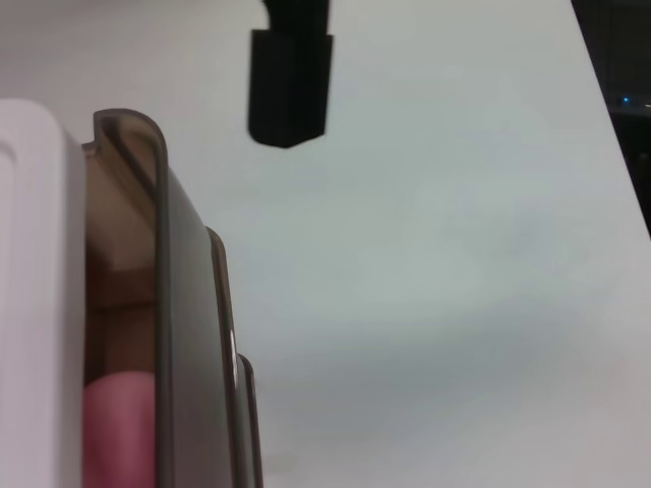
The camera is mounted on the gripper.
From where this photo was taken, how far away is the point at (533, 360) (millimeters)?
419

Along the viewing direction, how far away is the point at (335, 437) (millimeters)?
405

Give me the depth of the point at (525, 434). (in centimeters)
40

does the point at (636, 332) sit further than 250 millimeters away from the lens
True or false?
true

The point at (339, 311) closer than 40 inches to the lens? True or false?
true

